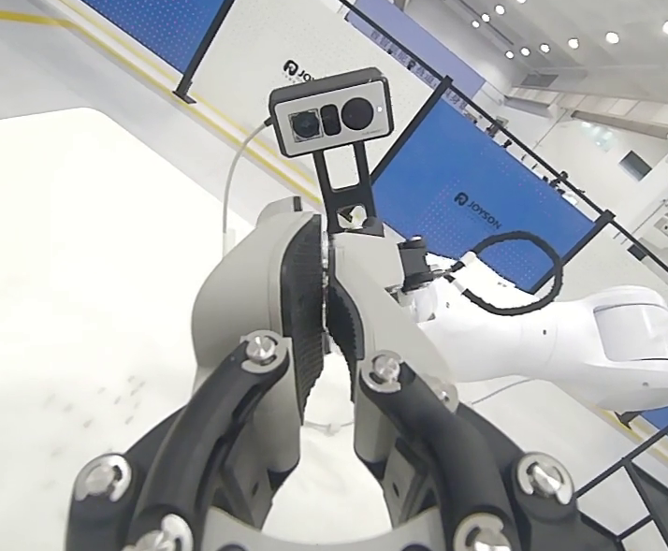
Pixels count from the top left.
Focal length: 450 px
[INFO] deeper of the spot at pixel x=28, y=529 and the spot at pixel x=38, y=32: the spot at pixel x=38, y=32
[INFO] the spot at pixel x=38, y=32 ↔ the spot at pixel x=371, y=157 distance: 2.14m
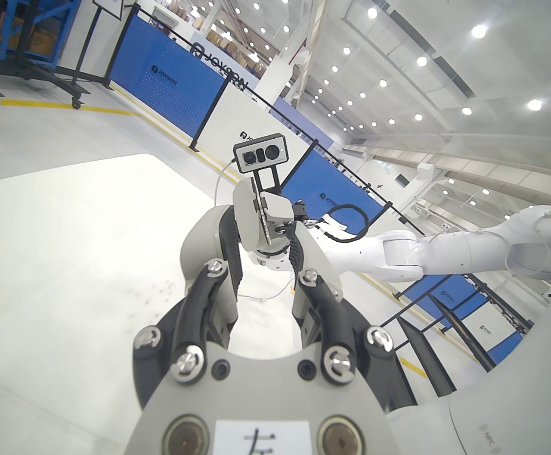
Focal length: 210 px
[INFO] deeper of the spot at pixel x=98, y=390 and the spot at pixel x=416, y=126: the spot at pixel x=416, y=126
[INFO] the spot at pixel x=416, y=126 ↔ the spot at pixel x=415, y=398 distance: 5.78m
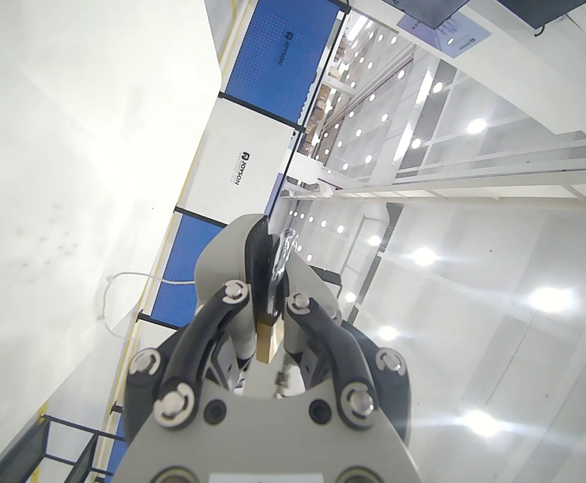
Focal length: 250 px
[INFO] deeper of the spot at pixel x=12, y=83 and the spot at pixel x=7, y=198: the spot at pixel x=7, y=198
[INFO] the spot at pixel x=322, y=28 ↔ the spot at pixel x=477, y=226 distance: 5.75m
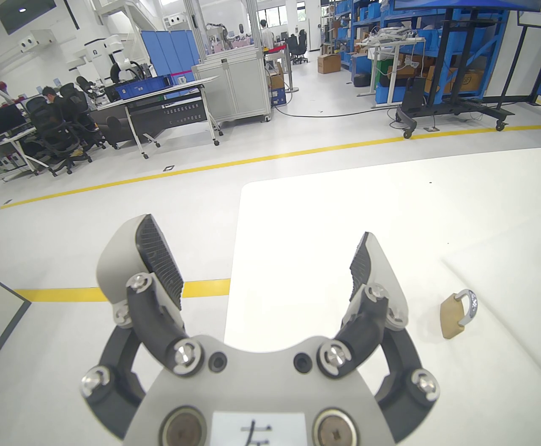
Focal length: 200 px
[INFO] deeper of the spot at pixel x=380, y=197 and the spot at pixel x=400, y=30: the spot at pixel x=400, y=30
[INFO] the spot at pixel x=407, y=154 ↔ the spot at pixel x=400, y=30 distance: 2.08m
